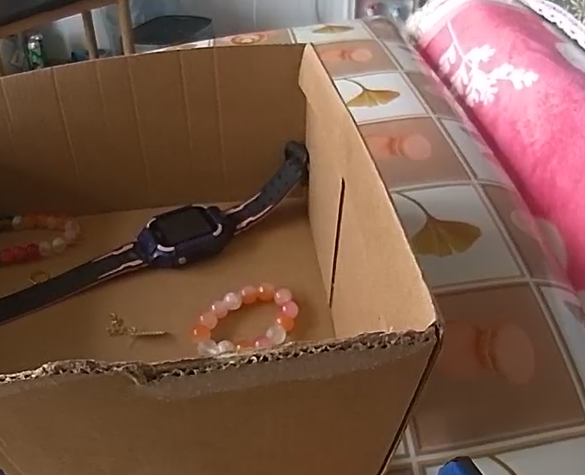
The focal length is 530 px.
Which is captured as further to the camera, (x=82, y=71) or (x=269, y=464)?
(x=82, y=71)

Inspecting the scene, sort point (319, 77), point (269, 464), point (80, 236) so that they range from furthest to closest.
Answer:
point (80, 236), point (319, 77), point (269, 464)

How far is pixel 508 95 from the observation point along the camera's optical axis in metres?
0.481

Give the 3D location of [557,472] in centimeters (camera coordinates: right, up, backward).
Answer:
(12.6, -10.2, -20.6)

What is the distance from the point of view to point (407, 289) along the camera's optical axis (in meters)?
0.156

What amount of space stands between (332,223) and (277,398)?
0.134m

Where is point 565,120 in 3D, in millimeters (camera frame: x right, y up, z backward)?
(241, 110, -418)

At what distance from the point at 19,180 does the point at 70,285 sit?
0.295 ft

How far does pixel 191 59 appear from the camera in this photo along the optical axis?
11.51 inches

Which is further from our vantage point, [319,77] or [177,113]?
[177,113]

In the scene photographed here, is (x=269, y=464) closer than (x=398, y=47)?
Yes

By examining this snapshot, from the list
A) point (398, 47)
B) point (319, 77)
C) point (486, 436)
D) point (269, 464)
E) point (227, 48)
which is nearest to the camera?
point (269, 464)

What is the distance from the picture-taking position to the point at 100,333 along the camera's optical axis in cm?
26.7

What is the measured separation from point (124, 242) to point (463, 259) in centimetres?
20.9

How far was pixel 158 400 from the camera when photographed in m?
0.135

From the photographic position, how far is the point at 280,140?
13.03 inches

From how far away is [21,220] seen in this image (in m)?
0.329

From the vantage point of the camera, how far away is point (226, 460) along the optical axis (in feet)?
0.542

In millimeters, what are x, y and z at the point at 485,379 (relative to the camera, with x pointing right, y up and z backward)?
(98, -68, -247)

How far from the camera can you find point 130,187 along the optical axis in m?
0.335

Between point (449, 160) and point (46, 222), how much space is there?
29.3 cm

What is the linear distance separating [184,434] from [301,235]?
0.638ft

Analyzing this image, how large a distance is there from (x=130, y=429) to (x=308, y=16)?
189.5 centimetres
